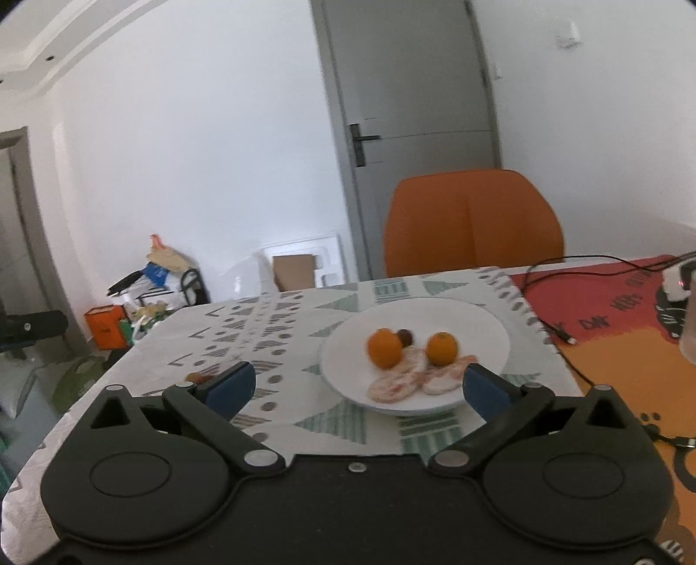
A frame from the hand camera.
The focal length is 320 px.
[request] Does the camera see the orange chair located at (474, 221) from a shorter distance than the dark red fruit located at (404, 337)? Answer in JSON.
[reply] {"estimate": false}
[request] The spot at pixel (249, 416) is how far from the camera, in cm? Answer in JSON.
[reply] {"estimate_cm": 33.0}
[request] The white plate located at (478, 324) — depth, in cm? Answer in JSON.
[reply] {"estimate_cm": 37.2}
[request] What's the depth to the spot at pixel (409, 180), in cm? Answer in JSON.
[reply] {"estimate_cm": 82.9}
[request] From the camera's point of view, is the red-orange mat located at (617, 313) more than 20 cm away? Answer in JSON.
[reply] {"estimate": true}
[request] Which is more close to camera, the spot at pixel (266, 282) or the spot at pixel (513, 176)? Answer in JSON.
[reply] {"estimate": "spot at pixel (513, 176)"}
[request] Camera distance of the spot at pixel (180, 108), in cm? Answer in JSON.
[reply] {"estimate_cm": 156.3}
[request] Distance from the spot at pixel (168, 76) to the orange chair located at (474, 221), in cm? Answer in JSON.
[reply] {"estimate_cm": 200.3}
